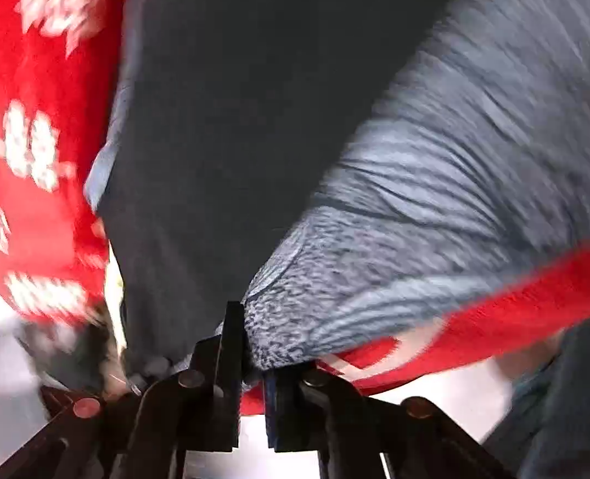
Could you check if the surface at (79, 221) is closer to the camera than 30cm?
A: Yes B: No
B
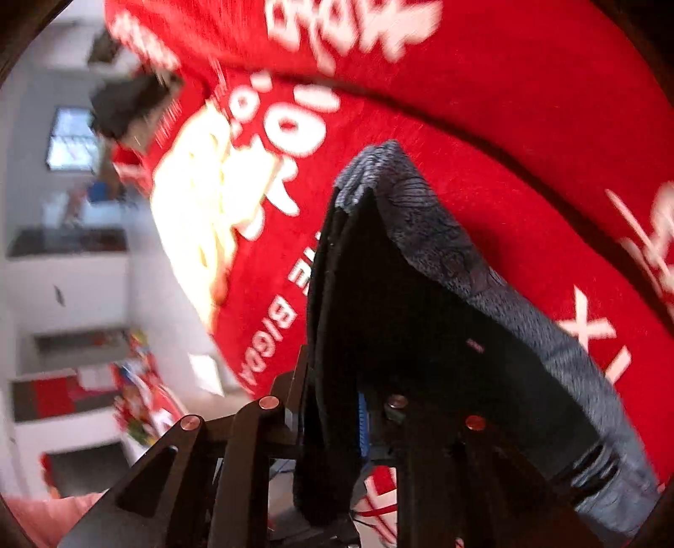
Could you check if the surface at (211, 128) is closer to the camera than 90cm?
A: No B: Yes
B
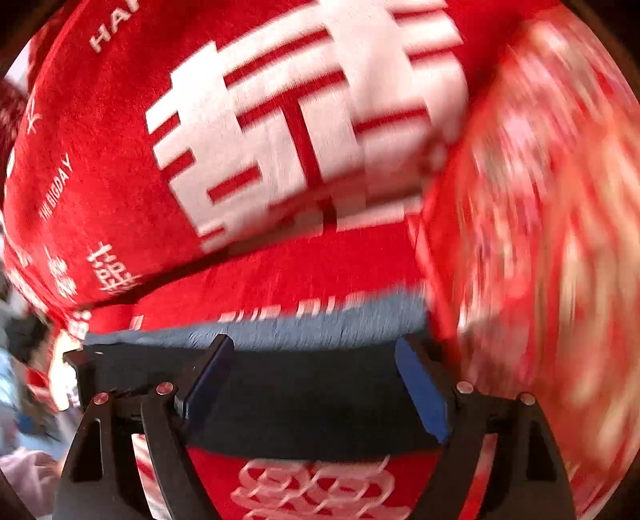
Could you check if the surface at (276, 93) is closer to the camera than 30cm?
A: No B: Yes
B
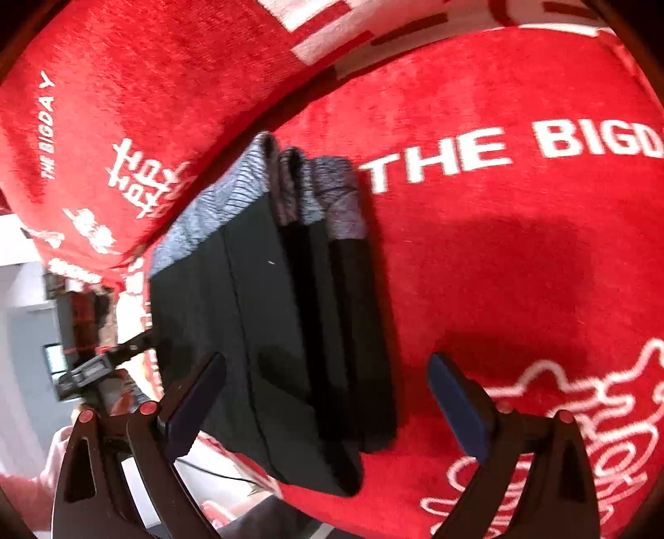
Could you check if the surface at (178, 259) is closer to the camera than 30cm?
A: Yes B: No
A
